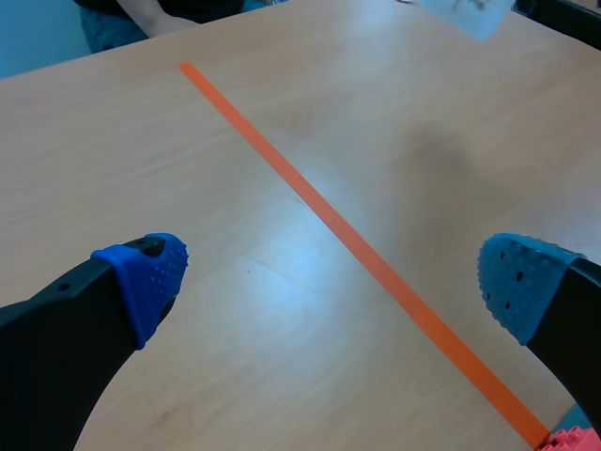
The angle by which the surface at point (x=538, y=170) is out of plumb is 90 deg.
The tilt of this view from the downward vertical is 37 deg.
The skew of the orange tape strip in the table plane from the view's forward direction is 38 deg.
